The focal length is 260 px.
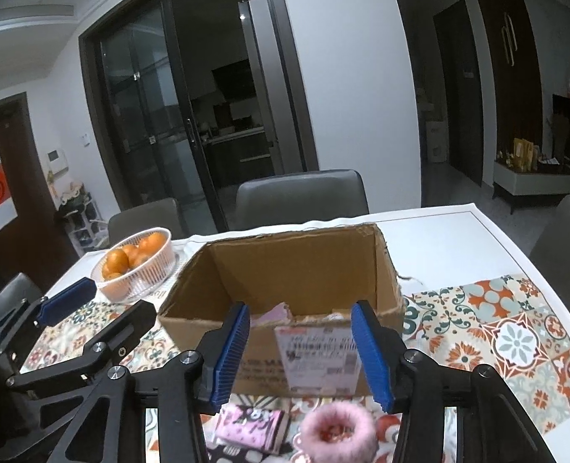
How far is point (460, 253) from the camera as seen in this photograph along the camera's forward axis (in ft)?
1.381

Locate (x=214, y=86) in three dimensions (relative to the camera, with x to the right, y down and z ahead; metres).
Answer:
(-1.005, -2.015, 3.120)

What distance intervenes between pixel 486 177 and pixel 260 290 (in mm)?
2764

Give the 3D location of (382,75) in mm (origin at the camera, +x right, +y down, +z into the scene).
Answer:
(493, -818, 1102)

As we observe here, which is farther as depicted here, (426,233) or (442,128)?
(442,128)

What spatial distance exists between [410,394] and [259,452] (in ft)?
0.803

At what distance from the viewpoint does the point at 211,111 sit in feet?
11.428

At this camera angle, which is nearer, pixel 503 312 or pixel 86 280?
pixel 86 280

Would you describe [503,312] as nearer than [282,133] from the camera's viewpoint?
Yes

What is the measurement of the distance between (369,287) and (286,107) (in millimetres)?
1330

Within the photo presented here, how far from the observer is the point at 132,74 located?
135.6 centimetres

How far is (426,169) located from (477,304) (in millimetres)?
3121

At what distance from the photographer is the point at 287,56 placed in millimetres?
1145

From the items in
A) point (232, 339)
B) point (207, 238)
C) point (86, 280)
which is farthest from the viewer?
point (207, 238)

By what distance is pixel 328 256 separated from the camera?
32.5cm

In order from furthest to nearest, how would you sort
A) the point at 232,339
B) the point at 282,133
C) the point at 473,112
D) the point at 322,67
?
the point at 473,112 > the point at 282,133 > the point at 322,67 > the point at 232,339

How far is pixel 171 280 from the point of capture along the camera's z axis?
1.864 ft

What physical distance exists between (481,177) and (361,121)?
1.949 metres

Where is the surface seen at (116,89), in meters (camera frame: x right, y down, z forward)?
(-1.269, -1.060, 1.419)

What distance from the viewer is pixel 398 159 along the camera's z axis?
1.310 meters

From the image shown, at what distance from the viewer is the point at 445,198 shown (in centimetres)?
213.8

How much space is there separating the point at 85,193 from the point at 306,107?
1906mm

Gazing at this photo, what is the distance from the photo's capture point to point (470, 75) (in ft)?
6.012
